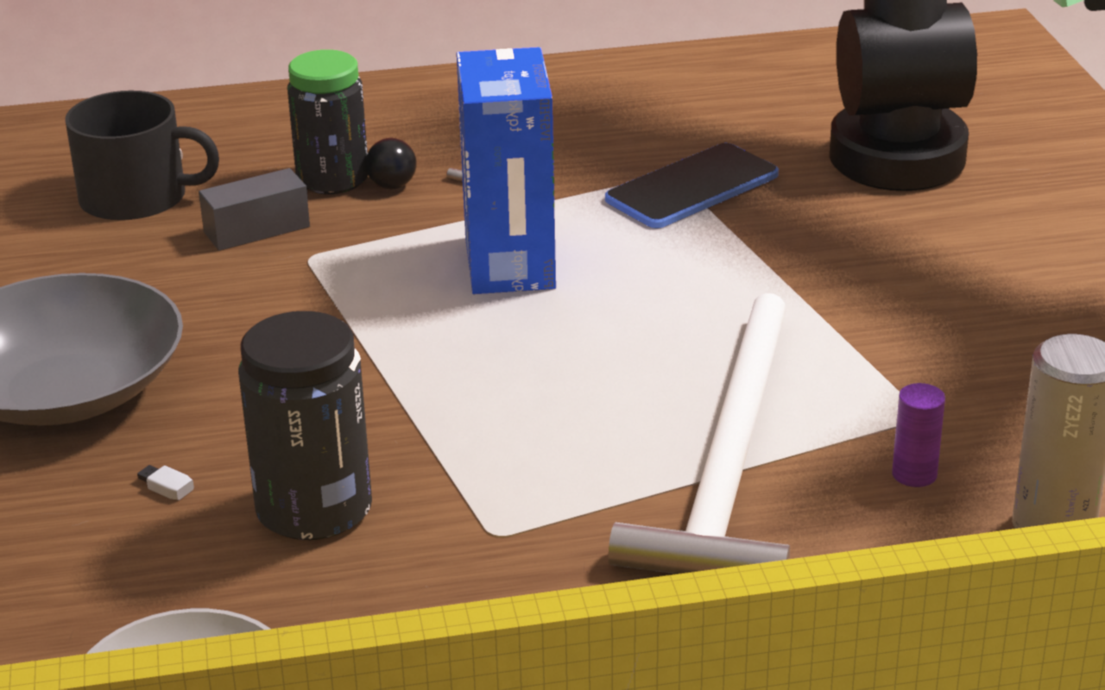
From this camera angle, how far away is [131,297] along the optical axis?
4.951ft

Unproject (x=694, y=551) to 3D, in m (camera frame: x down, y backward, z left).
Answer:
(0.128, -1.257, -0.088)

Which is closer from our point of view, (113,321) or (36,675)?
(36,675)

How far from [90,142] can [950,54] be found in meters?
0.70

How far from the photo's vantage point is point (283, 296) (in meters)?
1.57

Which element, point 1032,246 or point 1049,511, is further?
point 1032,246

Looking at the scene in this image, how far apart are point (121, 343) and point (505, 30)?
97.29 inches

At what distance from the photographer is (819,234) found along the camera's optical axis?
1635 mm

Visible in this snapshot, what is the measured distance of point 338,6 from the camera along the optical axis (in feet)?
13.12

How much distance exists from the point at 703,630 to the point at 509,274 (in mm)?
708

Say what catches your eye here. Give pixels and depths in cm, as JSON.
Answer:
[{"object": "mug", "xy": [131, 160], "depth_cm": 164.9}, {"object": "box", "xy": [507, 169], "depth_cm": 150.8}]

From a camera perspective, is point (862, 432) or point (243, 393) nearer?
point (243, 393)

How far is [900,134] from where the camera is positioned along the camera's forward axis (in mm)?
1688

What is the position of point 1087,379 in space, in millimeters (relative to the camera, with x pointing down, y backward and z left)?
(21, -1217, -319)

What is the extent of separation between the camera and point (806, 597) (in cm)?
87.9

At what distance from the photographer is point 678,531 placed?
1270mm

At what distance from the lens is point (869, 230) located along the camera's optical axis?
163.8 centimetres

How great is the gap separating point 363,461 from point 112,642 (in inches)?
7.92
